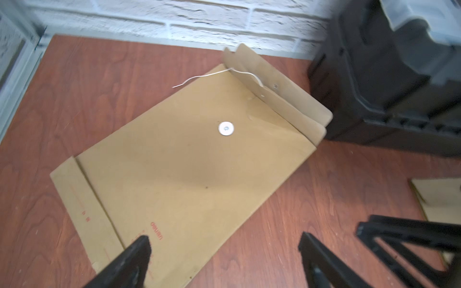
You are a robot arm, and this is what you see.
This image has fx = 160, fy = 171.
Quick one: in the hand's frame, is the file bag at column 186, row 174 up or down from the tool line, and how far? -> down 6.3 centimeters
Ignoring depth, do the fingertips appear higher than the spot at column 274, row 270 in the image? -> yes
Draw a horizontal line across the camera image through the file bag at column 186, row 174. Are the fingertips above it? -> no
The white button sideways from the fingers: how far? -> left 0.2 centimeters
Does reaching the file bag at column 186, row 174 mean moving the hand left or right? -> left
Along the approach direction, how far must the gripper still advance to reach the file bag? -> 15.1 centimeters
